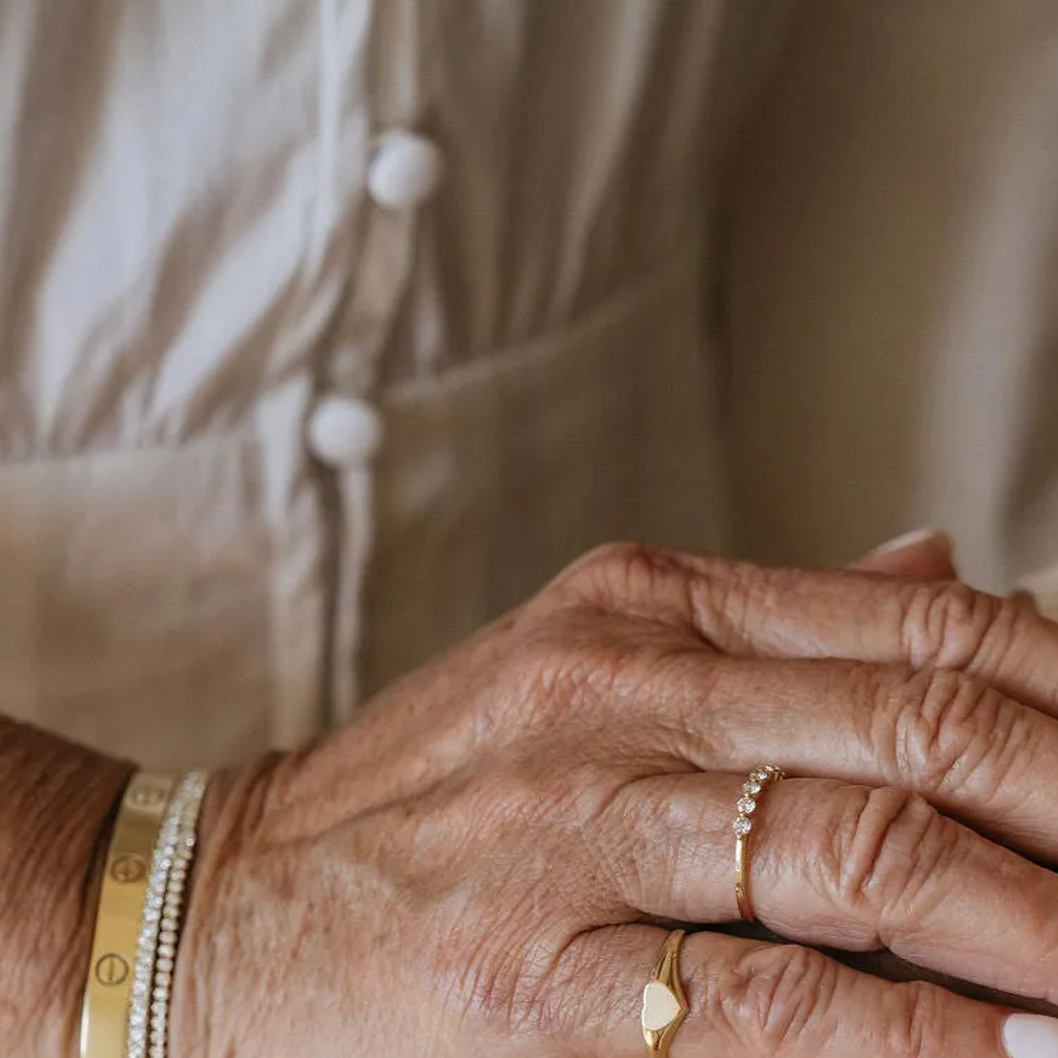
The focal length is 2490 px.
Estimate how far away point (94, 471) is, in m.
0.418
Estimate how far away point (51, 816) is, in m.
0.380
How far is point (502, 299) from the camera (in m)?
0.445
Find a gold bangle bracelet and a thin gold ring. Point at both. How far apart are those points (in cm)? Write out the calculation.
Gold bangle bracelet: pixel (115, 985), depth ≈ 37.1 cm
Thin gold ring: pixel (744, 830), depth ≈ 32.9 cm
Difference across the image ≈ 9.6 cm
Depth difference = 37.1 − 32.9 = 4.2 cm
Distance = √(difference across the image² + depth difference²) = √(9.6² + 4.2²) = 10.5 cm
